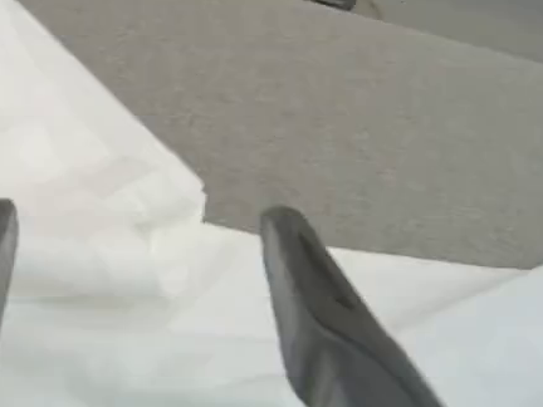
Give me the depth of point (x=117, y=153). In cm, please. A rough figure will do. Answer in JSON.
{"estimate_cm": 22}

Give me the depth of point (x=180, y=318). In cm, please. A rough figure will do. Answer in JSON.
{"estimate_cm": 21}

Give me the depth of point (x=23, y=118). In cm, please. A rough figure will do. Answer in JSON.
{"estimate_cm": 21}

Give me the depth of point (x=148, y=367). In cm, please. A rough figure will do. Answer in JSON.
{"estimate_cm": 20}

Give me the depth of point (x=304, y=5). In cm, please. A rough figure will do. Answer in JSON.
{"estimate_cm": 36}

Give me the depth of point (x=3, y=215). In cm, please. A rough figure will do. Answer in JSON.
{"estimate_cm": 10}

